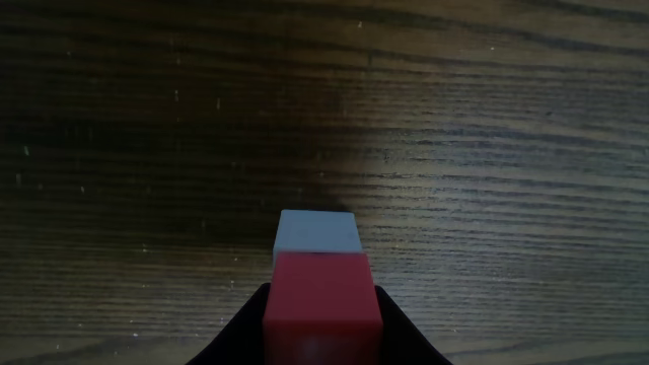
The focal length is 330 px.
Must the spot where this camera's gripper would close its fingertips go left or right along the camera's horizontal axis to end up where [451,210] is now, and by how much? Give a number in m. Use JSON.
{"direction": "right", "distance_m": 0.049}

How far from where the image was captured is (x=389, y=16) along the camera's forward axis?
0.098 metres

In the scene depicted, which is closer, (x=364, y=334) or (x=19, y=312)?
(x=364, y=334)

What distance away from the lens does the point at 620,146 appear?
11.4 centimetres

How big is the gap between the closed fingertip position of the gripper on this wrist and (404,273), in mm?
46

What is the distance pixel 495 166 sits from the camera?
0.376ft

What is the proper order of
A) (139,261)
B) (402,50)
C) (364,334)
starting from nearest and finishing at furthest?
(364,334), (402,50), (139,261)

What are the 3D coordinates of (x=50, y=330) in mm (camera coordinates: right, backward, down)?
(-108, -131, 59)

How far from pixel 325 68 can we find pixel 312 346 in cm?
7.7

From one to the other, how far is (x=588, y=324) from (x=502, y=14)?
0.134 m

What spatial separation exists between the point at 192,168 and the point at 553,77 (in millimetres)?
122

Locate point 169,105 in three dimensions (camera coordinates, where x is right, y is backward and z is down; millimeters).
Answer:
(-47, -104, -25)

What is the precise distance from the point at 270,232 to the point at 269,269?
1.6 centimetres

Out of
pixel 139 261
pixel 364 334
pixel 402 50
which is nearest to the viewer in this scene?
pixel 364 334

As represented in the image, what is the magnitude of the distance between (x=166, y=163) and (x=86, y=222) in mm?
38

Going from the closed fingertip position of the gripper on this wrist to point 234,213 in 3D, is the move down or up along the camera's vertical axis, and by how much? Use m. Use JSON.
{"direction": "up", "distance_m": 0.025}

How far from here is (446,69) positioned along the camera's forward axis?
103mm

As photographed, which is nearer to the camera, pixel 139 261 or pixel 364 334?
pixel 364 334

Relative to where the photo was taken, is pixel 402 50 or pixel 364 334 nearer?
pixel 364 334

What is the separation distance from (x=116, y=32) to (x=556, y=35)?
0.134m

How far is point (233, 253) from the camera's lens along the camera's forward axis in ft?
0.402

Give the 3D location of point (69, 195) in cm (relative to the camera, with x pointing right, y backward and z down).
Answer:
(-8.6, -11.3, 0.4)

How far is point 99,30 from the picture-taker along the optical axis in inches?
3.79

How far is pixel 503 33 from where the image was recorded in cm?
10.0

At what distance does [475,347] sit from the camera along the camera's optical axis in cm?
14.2

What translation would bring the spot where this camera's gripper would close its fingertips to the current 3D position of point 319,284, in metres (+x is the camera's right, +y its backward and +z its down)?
(0.000, 0.015, -0.011)

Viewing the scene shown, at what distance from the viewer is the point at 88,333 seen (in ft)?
0.434
